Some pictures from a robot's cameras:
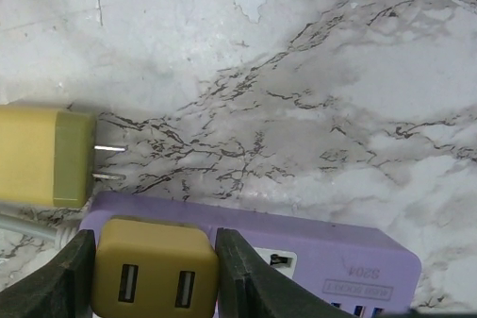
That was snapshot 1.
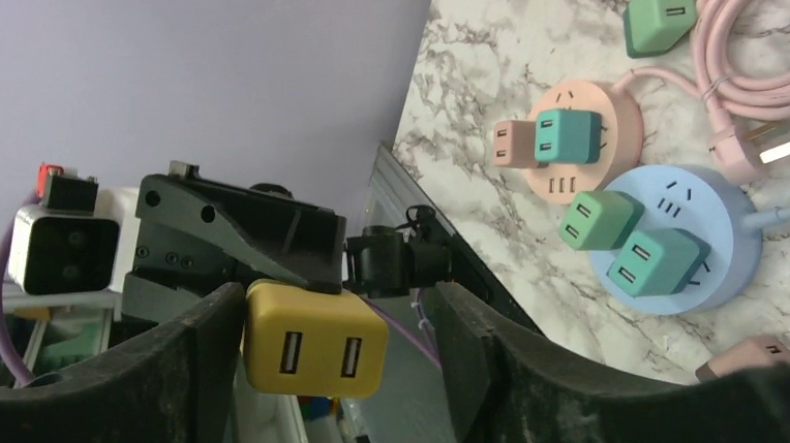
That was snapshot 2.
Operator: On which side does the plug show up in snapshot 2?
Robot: Right.
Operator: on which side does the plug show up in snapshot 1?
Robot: Left.
